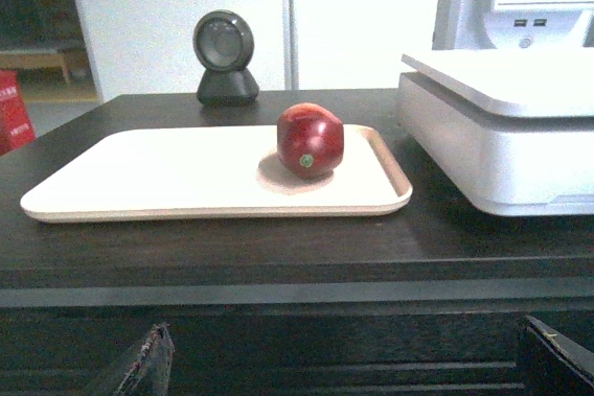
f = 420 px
Query: What distance lies between the dark red mango and the tips of the gripper? Round it.
Result: 11 inches.
Query: The distance from the gripper fingertips to the white scale is what? Round it.
Result: 9 inches.
